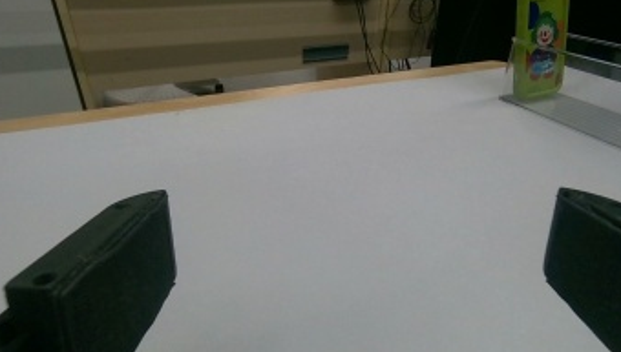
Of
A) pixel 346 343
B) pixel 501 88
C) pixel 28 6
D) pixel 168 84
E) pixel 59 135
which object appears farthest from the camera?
pixel 168 84

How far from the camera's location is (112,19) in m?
1.249

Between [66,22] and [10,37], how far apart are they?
154 millimetres

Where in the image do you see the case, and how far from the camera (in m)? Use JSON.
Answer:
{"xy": [543, 30], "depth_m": 0.452}

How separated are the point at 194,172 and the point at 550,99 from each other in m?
0.395

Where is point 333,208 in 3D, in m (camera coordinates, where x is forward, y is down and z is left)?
(0.276, 0.023, -0.016)

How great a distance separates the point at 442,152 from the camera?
35.6 cm

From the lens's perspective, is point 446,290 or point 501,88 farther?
point 501,88

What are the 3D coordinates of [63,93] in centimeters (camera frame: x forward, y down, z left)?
(127.6, -26.4, 79.6)

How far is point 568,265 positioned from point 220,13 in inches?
57.66

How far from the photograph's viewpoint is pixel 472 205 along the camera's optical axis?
28.3cm

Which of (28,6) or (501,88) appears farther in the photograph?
(28,6)

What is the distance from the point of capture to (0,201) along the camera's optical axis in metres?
0.271

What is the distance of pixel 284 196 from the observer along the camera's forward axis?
0.288 meters

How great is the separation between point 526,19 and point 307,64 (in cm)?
123.9

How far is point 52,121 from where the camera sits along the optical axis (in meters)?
0.436

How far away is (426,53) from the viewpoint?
1.836 meters

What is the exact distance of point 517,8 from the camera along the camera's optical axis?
1.466ft
